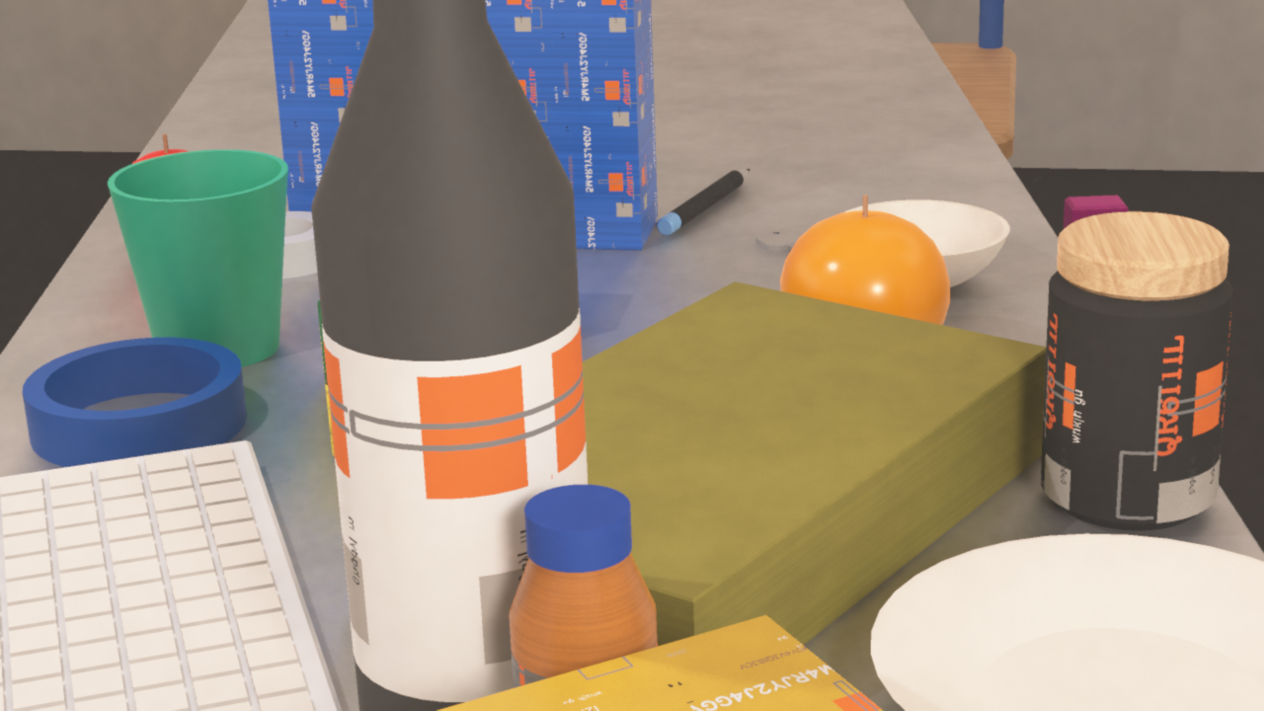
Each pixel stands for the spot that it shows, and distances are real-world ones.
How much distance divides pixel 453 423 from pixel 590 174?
0.537 meters

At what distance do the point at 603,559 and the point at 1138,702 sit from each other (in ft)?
0.676

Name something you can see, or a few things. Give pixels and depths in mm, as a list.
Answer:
- jar (1136, 369): 774 mm
- pen (701, 201): 1179 mm

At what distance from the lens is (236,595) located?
2.442 ft

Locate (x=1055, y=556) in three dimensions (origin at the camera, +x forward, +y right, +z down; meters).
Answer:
(0.747, 0.151, 0.072)

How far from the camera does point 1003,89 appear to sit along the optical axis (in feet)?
7.480

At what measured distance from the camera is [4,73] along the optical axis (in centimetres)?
383.3

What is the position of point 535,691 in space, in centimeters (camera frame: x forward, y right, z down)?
(56.5, -2.6, 9.1)

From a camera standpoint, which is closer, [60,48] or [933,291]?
[933,291]

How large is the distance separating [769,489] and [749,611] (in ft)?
0.191

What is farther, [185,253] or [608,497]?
[185,253]

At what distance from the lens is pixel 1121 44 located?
11.357 ft

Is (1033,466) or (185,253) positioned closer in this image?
(1033,466)

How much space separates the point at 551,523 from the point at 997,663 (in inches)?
7.89

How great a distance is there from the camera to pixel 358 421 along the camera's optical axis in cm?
60.5

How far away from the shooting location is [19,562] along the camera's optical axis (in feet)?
2.541

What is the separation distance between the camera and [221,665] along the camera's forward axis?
0.699m

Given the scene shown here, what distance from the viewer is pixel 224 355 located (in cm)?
94.1
